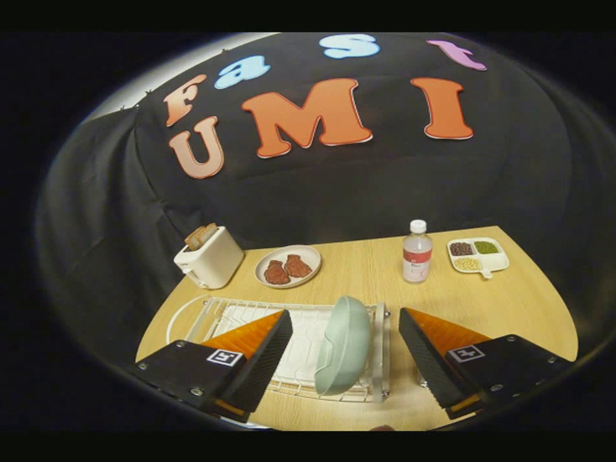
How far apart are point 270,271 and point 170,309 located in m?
0.434

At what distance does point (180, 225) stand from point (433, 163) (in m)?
1.069

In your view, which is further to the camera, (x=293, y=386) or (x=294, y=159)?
(x=294, y=159)

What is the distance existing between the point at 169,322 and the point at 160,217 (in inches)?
22.53

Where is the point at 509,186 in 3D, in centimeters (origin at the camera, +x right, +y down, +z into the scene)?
(61.3, -17.4, 42.8)

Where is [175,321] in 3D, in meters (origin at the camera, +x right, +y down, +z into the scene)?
(-0.456, 0.329, 0.547)

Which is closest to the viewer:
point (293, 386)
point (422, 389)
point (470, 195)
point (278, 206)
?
point (422, 389)

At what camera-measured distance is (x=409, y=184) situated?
1.805 ft

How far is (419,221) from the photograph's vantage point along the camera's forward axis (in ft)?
1.186

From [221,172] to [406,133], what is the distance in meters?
0.614

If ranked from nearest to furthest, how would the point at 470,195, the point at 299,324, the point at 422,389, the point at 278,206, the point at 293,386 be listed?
the point at 422,389
the point at 293,386
the point at 299,324
the point at 470,195
the point at 278,206

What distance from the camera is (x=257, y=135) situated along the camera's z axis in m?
0.586

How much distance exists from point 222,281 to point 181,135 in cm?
64.3

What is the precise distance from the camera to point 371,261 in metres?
0.549

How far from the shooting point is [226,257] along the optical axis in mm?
648

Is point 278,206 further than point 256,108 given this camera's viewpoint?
Yes

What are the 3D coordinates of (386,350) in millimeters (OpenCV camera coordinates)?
(134, 250, 311)

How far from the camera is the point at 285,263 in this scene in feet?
2.048

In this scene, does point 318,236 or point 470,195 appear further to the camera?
point 318,236

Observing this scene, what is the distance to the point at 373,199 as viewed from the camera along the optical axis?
1.998 ft

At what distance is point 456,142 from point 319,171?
41.2cm

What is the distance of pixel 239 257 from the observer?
2.331ft

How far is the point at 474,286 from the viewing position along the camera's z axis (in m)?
0.362
